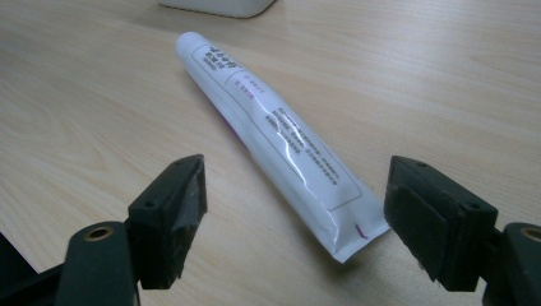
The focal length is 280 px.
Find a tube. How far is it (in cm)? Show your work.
Position in the image: (274, 134)
Endpoints: (254, 158), (300, 119)
Size in pixels = √((300 − 254)² + (158 − 119)²) = 60 px
Real size ≈ 3.1 cm
Distance = focal length × real size / size in pixels = 280 × 3.1 / 60 = 14.5 cm
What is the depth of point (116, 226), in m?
0.065
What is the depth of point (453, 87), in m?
0.179
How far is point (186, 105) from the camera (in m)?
0.207
